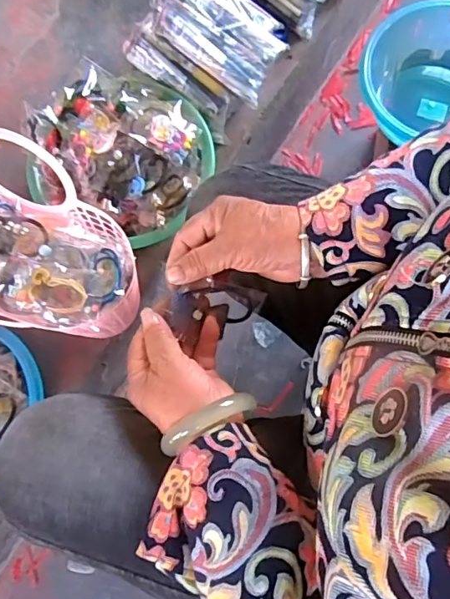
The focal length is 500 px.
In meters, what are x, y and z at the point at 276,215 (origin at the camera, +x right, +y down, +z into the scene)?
(0.039, -0.062, 0.380)

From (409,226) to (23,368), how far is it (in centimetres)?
47.7

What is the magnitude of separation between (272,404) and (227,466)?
52.1cm

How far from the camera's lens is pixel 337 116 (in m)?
0.981

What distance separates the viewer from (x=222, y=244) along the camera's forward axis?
38.1cm

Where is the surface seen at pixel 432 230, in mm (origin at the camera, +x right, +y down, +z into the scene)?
(114, -37, 275)

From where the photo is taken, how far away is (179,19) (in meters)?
0.666

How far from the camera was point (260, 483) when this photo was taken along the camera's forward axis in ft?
1.057

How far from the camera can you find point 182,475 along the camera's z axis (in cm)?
33.9

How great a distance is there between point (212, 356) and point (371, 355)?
170mm

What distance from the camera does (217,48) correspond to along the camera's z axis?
682 millimetres

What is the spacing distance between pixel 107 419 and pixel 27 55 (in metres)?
0.670

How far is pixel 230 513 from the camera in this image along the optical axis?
31.0 centimetres

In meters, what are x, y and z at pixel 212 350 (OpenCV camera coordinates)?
(-0.010, 0.042, 0.408)

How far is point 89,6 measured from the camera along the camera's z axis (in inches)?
33.09

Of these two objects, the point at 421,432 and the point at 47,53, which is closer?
the point at 421,432

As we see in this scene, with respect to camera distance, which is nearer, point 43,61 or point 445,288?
point 445,288

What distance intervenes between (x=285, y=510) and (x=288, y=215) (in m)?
0.209

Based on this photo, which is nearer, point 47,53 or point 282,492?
point 282,492

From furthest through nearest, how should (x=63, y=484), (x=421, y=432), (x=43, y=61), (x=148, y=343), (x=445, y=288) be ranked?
(x=43, y=61), (x=148, y=343), (x=63, y=484), (x=445, y=288), (x=421, y=432)

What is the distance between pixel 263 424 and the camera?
450 millimetres

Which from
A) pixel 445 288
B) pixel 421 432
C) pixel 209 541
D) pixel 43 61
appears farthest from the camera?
pixel 43 61

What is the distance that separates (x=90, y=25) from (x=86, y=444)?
71.2cm
